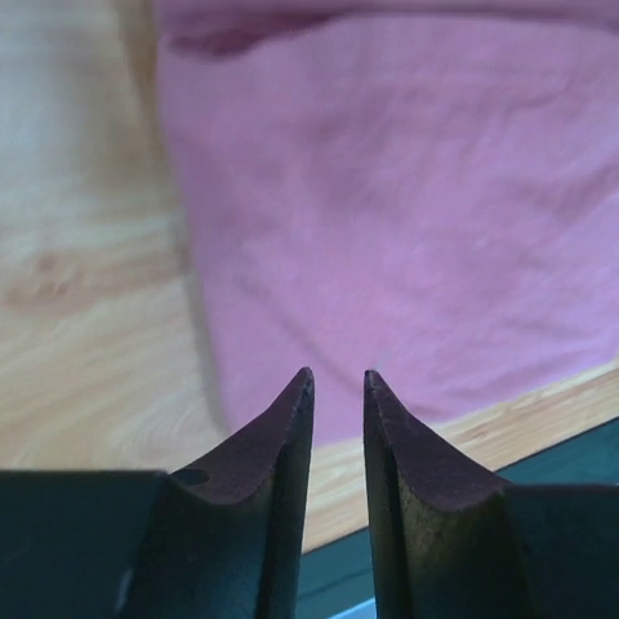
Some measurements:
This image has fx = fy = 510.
Lateral shift needed to align the end effector with the dusty rose t-shirt near (431, 194) in centimeters? Tell me briefly. -> 3.6 cm to the right, more or less.
How far ahead, along the approach direction, is the dusty rose t-shirt near (431, 194) from the gripper fingers in centimeters? Tell me briefly. -> Looks like 8.2 cm.
